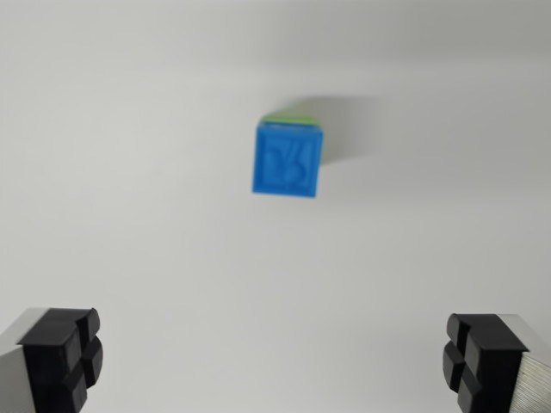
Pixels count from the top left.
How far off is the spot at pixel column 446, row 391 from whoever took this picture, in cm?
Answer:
53.6
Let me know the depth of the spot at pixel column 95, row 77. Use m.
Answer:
0.438
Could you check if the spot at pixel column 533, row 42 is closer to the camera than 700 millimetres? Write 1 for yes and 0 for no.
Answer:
1
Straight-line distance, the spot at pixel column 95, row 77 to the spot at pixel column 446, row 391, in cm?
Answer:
53.4
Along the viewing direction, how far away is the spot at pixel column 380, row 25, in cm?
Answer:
42.1
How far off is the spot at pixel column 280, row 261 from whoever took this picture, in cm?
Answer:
49.1
